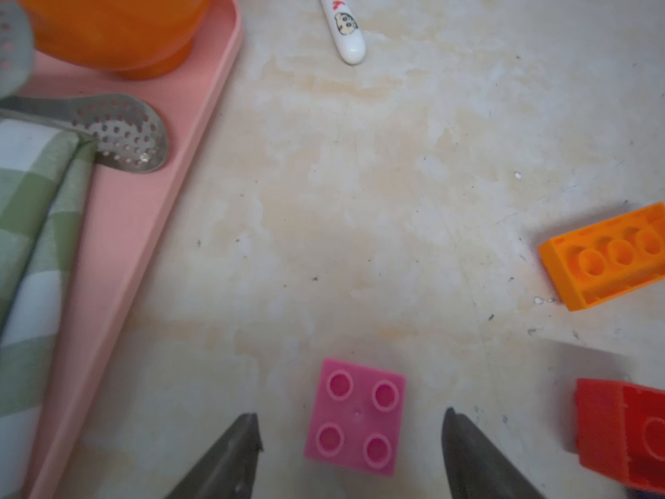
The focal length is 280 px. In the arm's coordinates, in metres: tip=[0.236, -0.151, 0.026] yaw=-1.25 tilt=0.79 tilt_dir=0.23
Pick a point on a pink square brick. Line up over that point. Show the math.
Pink square brick: at (354, 425)
Going straight down, the gripper lands at: (343, 420)
Error right in the picture ~ 0.004 m
Error up in the picture ~ -0.001 m
Picture right, in the arm's axes = (cos(yaw), sin(yaw)) = (cos(-1.25), sin(-1.25)) = (0.315, -0.949)
Picture up, in the arm's axes = (-sin(yaw), cos(yaw)) = (0.949, 0.315)
Move = error right * picture right + error up * picture up = 0.004 * (0.315, -0.949) + (-0.001) * (0.949, 0.315) = (0.000, -0.004) m
Target = tip + move = (0.236, -0.151) + (0.000, -0.004) = (0.236, -0.155) m
Length of the move = sqrt(0.000**2 + (-0.004)**2) = 0.004 m
Already lined up (within 0.02 m)? 0.004 < 0.02, so yes
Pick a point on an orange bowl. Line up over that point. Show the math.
Orange bowl: at (127, 37)
Going straight down, the gripper lands at: (343, 420)
Error right in the picture ~ -0.091 m
Error up in the picture ~ 0.138 m
Picture right, in the arm's axes = (cos(yaw), sin(yaw)) = (cos(-1.25), sin(-1.25)) = (0.315, -0.949)
Picture up, in the arm's axes = (-sin(yaw), cos(yaw)) = (0.949, 0.315)
Move = error right * picture right + error up * picture up = -0.091 * (0.315, -0.949) + 0.138 * (0.949, 0.315) = (0.102, 0.130) m
Target = tip + move = (0.236, -0.151) + (0.102, 0.130) = (0.338, -0.021) m
Length of the move = sqrt(0.102**2 + 0.130**2) = 0.165 m
Already lined up (within 0.02 m)? 0.165 >= 0.02, so no
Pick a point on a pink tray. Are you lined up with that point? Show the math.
Pink tray: at (130, 201)
Going straight down, the gripper lands at: (343, 420)
Error right in the picture ~ -0.099 m
Error up in the picture ~ 0.085 m
Picture right, in the arm's axes = (cos(yaw), sin(yaw)) = (cos(-1.25), sin(-1.25)) = (0.315, -0.949)
Picture up, in the arm's axes = (-sin(yaw), cos(yaw)) = (0.949, 0.315)
Move = error right * picture right + error up * picture up = -0.099 * (0.315, -0.949) + 0.085 * (0.949, 0.315) = (0.049, 0.121) m
Target = tip + move = (0.236, -0.151) + (0.049, 0.121) = (0.285, -0.030) m
Length of the move = sqrt(0.049**2 + 0.121**2) = 0.131 m
Lined up (within 0.02 m)? 0.131 >= 0.02, so no
